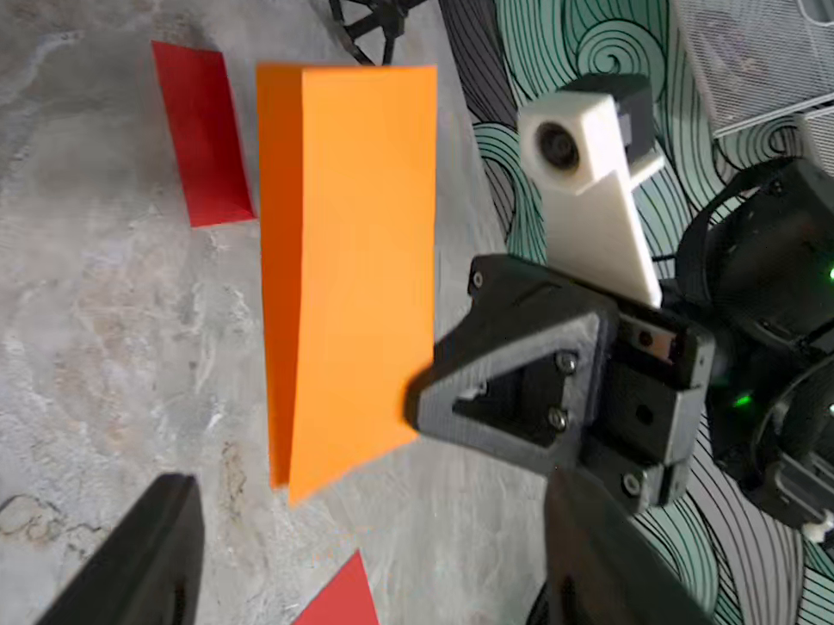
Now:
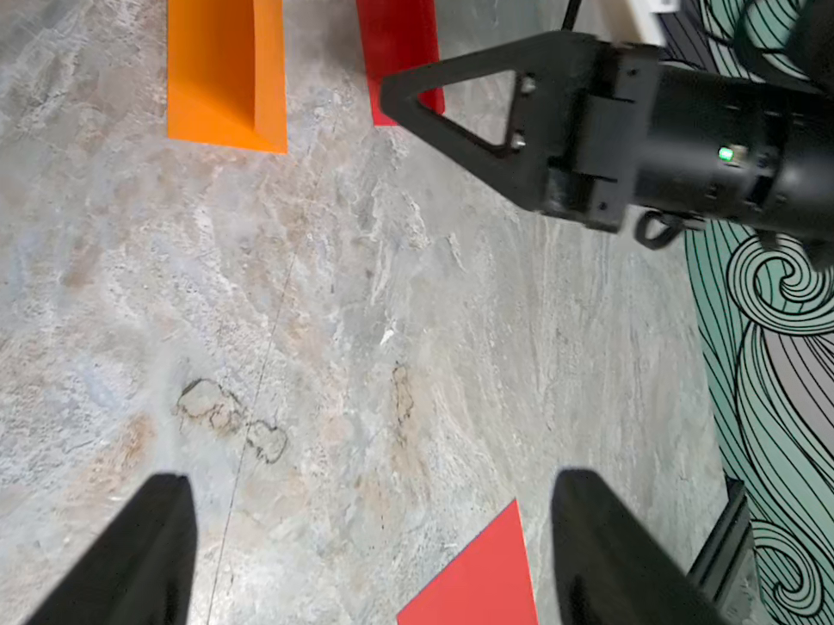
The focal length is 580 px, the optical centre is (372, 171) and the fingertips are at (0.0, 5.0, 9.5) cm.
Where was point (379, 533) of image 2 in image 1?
[215, 609]
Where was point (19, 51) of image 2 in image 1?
out of view
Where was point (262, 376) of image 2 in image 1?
[82, 481]
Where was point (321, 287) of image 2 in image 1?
[142, 386]
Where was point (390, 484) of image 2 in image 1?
[224, 560]
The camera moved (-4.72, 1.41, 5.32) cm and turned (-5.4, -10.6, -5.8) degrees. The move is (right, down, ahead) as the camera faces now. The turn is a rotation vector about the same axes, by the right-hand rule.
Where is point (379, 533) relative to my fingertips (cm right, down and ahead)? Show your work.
Match in image 1: (215, 609)
Lens distortion: small
Corrected for the turn = (215, 609) rotated by (5.4, 10.6, 5.8) degrees = (295, 504)
Shift in x = 295 - 379 = -84 px
Pixels from centre = 295 - 372 = -77 px
Depth = (focal length * move right - pixels from centre * move ahead) / shift = (580 * (-4.72) - (-77) * 5.32) / (-84) = (-2737.6 - (-409.64)) / (-84) = -2327.96 / (-84) = 27.7 cm
Right of the camera ≈ 0.4 cm
Down from the camera ≈ 16.2 cm
Offset = (right, down, depth) - fingertips = (0.4, 16.2, 27.7) - (0.0, 5.0, 9.5) = (0.4, 11.2, 18.2) cm
Is that point where the fingertips would close? no
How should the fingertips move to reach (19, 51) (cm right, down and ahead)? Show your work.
Match in image 1: out of view, so can't triangulate
Depth by eye ≈ 20.5 cm
Right of the camera ≈ -12.5 cm
Down from the camera ≈ -4.0 cm
Offset = (right, down, depth) - fingertips = (-12.5, -4.0, 20.5) - (0.0, 5.0, 9.5) = (-12.5, -9.0, 11.0) cm
Is that point where the fingertips would close? no
